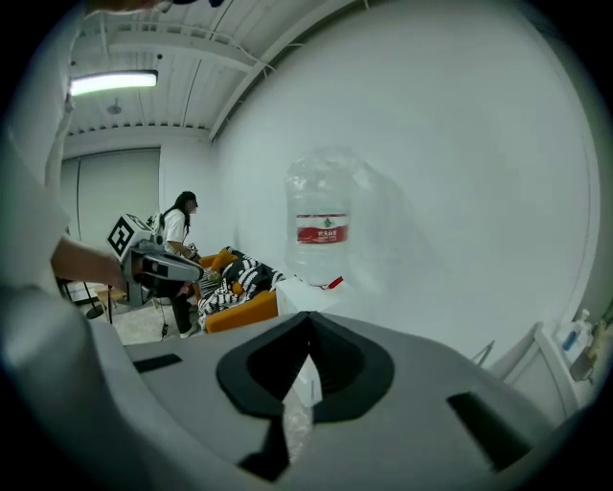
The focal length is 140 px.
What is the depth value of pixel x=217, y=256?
2.039 metres.

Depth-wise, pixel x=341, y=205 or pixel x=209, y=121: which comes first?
Pixel x=341, y=205.

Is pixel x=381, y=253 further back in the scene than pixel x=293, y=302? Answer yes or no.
Yes.

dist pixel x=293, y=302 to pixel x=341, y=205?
0.404 metres.

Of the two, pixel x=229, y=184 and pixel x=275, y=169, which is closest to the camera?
Pixel x=275, y=169.

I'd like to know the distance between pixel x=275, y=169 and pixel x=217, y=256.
1.692 metres.

